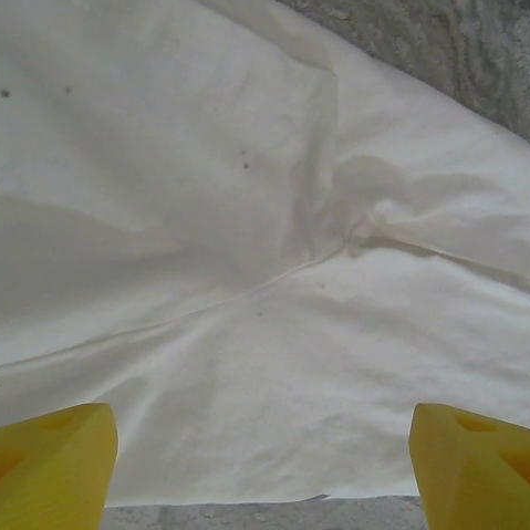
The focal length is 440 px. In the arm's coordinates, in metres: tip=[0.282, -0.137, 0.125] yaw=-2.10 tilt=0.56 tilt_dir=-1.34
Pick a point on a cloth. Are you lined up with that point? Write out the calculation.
Cloth: pixel (186, 214)
Spot straight below the gripper: (160, 327)
Offset right in the image: about 0.012 m
Offset up in the image: about 0.050 m
Image right, in the arm's axes = (cos(yaw), sin(yaw)) = (cos(-2.10), sin(-2.10)) = (-0.505, -0.863)
Image up, in the arm's axes = (-sin(yaw), cos(yaw)) = (0.863, -0.505)
Move = offset right * image right + offset up * image up = 0.012 * (-0.505, -0.863) + 0.050 * (0.863, -0.505) = (0.037, -0.036) m
Target = tip + move = (0.282, -0.137) + (0.037, -0.036) = (0.319, -0.173) m
Distance to move = sqrt(0.037^2 + (-0.036)^2) = 0.052 m
Lined up (within 0.02 m)? 0.052 >= 0.02, so no
